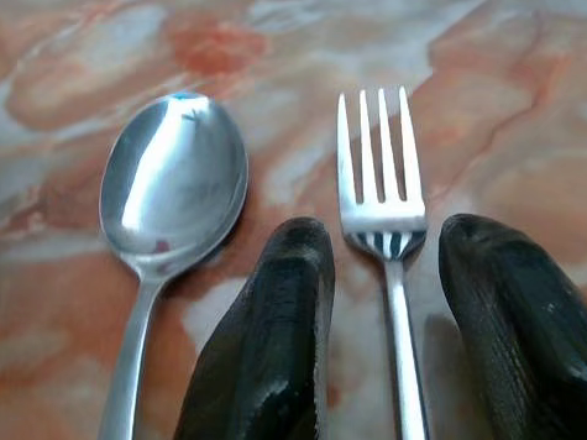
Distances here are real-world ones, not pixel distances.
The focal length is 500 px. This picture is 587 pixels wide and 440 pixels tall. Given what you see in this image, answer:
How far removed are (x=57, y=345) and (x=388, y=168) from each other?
0.313 ft

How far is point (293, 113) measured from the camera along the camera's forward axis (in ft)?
0.567

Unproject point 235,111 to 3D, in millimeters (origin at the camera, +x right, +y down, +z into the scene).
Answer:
(-20, -38, 178)

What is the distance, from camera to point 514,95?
16.6 cm

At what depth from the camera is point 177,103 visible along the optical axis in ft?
0.482

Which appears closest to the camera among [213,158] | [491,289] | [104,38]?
[491,289]

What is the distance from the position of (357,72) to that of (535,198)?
84mm

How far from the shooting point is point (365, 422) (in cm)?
9.9

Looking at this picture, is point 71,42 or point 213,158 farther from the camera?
point 71,42

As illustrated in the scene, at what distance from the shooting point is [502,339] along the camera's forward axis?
0.072 meters

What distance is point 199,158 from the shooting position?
5.37 inches

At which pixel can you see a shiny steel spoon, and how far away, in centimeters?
(172, 184), 13.3 centimeters

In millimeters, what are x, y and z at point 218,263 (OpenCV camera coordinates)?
(-19, 11, 131)

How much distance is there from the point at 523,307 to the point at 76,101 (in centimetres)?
18.1

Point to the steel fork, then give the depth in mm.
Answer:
(388, 183), 139 mm

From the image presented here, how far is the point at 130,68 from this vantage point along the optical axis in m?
0.207

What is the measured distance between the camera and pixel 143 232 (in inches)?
5.05

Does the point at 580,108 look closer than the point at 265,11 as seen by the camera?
Yes

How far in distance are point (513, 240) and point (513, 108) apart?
0.316 feet
